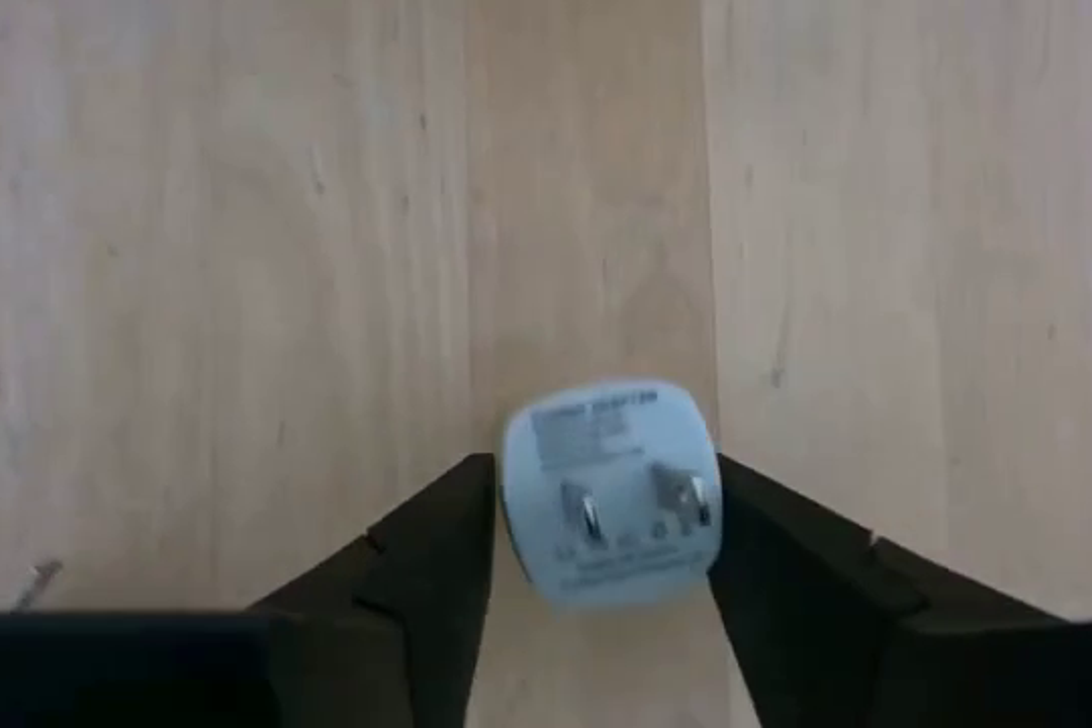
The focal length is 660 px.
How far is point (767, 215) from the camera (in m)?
0.128
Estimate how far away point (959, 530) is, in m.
0.126
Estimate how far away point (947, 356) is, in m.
0.129
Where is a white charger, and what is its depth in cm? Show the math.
Position in the image: (611, 476)
Edge pixels: (598, 384), (625, 602)
Size in pixels = √((625 - 598)² + (602 - 384)²) = 220 px
Actual size ≈ 2.9 cm
Depth = focal length · actual size / size in pixels = 660 · 2.9 / 220 = 8.7 cm
